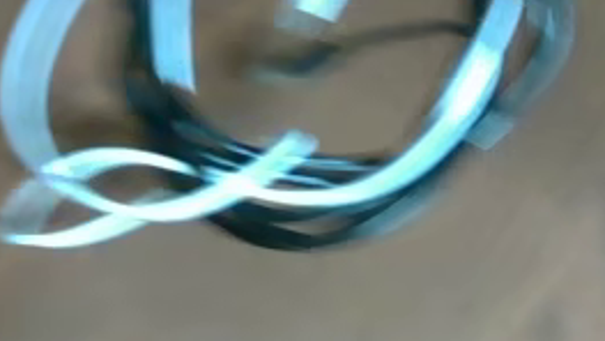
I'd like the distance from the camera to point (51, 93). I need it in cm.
It's about 28.8 cm away.
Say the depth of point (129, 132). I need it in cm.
Approximately 29.5 cm.
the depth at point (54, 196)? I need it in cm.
Roughly 27.3 cm.
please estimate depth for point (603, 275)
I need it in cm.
Maybe 36.7 cm.
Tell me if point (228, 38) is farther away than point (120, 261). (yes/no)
yes
